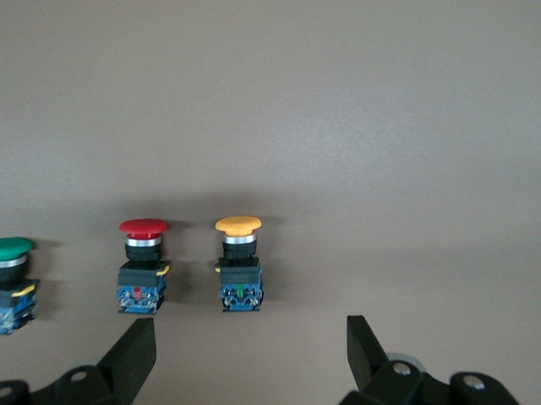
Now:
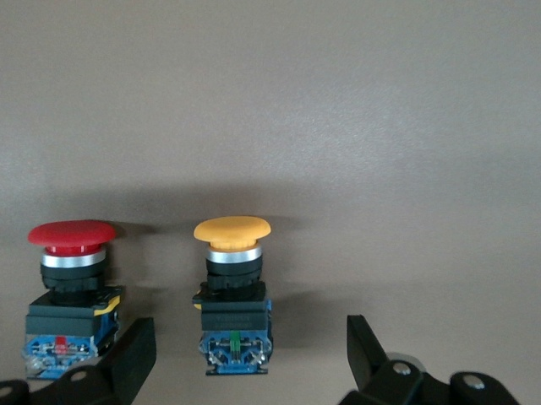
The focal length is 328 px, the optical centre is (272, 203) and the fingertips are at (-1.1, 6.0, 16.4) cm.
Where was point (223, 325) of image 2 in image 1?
[233, 281]
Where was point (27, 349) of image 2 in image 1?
[118, 294]
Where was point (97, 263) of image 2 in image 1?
[157, 245]
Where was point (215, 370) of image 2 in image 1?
[228, 309]
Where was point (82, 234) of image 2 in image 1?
[148, 227]
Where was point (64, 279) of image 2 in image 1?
[139, 253]
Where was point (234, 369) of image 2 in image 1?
[239, 308]
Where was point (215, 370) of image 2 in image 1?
[228, 308]
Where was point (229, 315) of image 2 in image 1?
[236, 275]
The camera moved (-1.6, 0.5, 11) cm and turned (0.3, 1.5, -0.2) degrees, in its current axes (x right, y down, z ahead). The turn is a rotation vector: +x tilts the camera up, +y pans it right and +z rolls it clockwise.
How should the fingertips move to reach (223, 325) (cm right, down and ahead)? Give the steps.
Match in image 1: (233, 281)
Lens distortion: small
Without the rotation = (233, 281) rotated by (-0.3, -1.5, 0.2) degrees = (224, 283)
Parallax in y = 283 − 325 = -42 px
Pixels from centre = 283 − 203 = 80 px
Depth = (focal length × move down − pixels from centre × move ahead) ÷ parallax = (328 × 0.5 − 80 × 11) ÷ (-42) = (164 − 880) ÷ (-42) = -716 ÷ (-42) = 17.0 cm
Right of the camera = (x − centre x) × depth ÷ focal length = (223 − 272) × 17.0 ÷ 328 = -2.5 cm
Down from the camera = (y − centre y) × depth ÷ focal length = (325 − 203) × 17.0 ÷ 328 = 6.3 cm
From the fingertips = (right, down, depth) − fingertips = (-2.5, 6.3, 17.0) − (-1.1, 6.0, 16.4) = (-1.4, 0.3, 0.6) cm
Between the fingers? maybe
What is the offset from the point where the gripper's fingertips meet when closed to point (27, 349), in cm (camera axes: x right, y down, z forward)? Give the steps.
Match in image 1: (118, 294)
Lens distortion: small
Without the rotation = (118, 294) rotated by (-0.3, -1.5, 0.2) degrees = (107, 296)
Parallax in x = 107 − 27 = 80 px
Pixels from centre = 107 − 272 = -165 px
Depth = (focal length × move right − pixels from centre × move ahead) ÷ parallax = (328 × (-1.6) − (-165) × 11) ÷ 80 = (-524.8 − (-1815)) ÷ 80 = 1290.2 ÷ 80 = 16.1 cm
Right of the camera = (x − centre x) × depth ÷ focal length = (27 − 272) × 16.1 ÷ 328 = -12.0 cm
Down from the camera = (y − centre y) × depth ÷ focal length = (349 − 203) × 16.1 ÷ 328 = 7.2 cm
From the fingertips = (right, down, depth) − fingertips = (-12.0, 7.2, 16.1) − (-1.1, 6.0, 16.4) = (-10.9, 1.2, -0.3) cm
Between the fingers? no
